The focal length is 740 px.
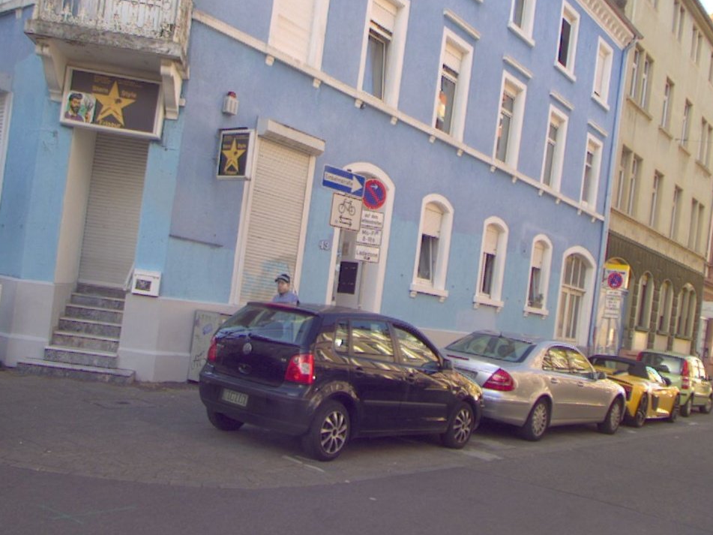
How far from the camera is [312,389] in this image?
6841mm

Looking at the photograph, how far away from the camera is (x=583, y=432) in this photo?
12.8 meters

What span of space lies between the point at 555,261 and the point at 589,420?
373 inches

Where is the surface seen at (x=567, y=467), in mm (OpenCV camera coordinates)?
(2579, 2357, 9040)

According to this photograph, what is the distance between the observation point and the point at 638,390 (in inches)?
566

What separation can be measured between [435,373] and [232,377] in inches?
96.9

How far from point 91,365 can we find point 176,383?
47.8 inches

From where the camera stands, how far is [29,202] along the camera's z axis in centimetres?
1033

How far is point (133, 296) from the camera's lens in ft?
33.8

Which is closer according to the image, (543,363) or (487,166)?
(543,363)

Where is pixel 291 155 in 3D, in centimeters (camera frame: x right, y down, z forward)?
(-108, -178, 1233)

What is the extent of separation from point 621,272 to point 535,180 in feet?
18.6

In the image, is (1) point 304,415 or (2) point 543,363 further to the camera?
(2) point 543,363

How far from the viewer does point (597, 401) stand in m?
12.0

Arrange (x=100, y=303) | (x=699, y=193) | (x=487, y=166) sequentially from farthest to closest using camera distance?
(x=699, y=193), (x=487, y=166), (x=100, y=303)

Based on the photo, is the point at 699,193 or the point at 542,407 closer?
the point at 542,407

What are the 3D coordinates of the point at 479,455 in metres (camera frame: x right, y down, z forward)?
(1.52, 2.23, 9.09)

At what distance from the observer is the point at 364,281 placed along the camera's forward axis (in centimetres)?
1474

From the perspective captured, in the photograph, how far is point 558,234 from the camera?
2105cm

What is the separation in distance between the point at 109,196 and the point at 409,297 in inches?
255

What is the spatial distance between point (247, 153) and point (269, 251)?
2.00 meters

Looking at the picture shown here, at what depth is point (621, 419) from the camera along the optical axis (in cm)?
1299

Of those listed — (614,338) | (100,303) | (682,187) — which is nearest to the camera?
(100,303)
